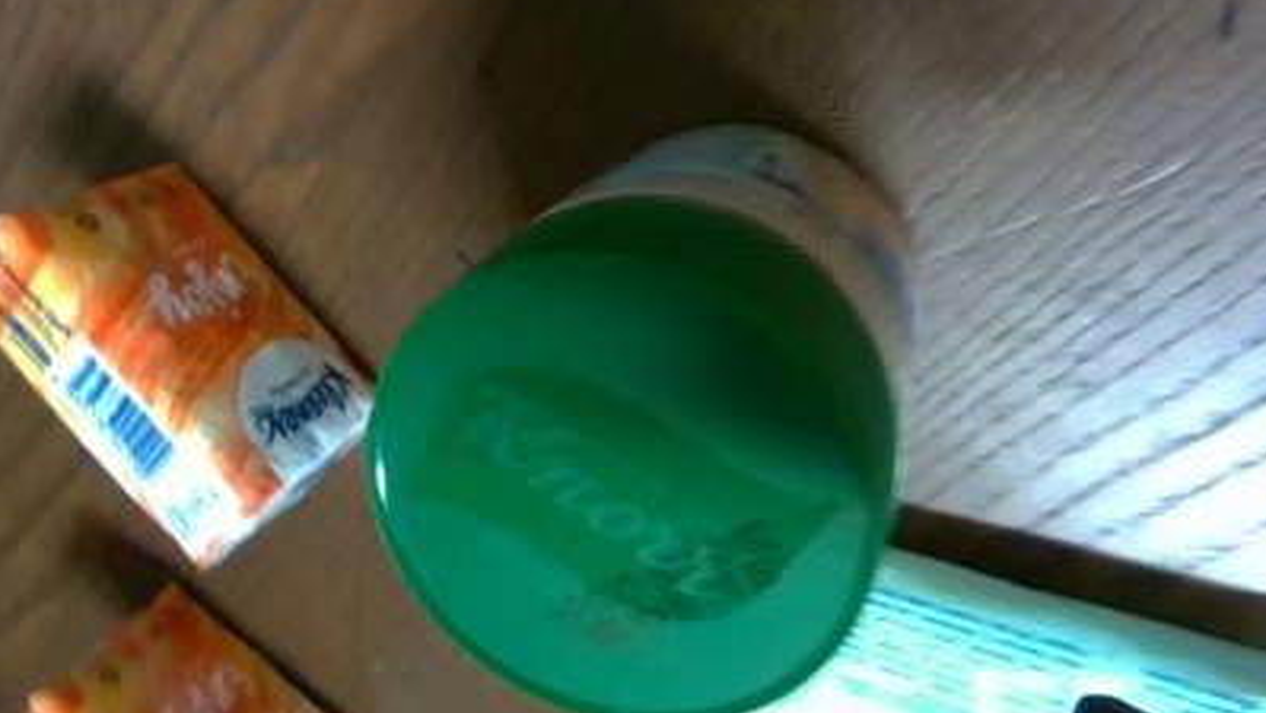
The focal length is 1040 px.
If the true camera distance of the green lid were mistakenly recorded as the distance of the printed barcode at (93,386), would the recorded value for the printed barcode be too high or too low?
Too low.
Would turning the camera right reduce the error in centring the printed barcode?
No.
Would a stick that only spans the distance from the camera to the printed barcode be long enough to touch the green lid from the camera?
Yes.
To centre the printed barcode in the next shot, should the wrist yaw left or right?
Left.
